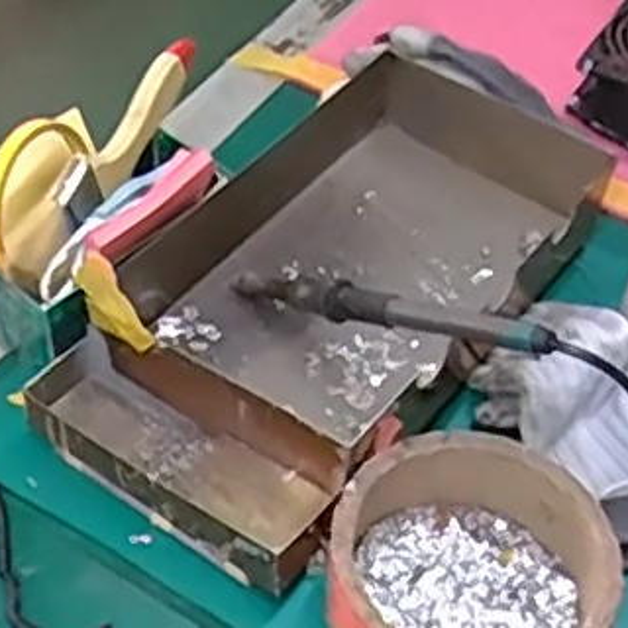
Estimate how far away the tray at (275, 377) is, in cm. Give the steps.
Endpoints: (510, 104), (151, 523)
Real size ~ 30.7 cm
Size in pixels = sqrt((510 - 151)**2 + (523 - 104)**2) = 552 px
Focal length ~ 1090 px
Distance = focal length * real size / size in pixels = 1090 * 30.7 / 552 = 60.6 cm
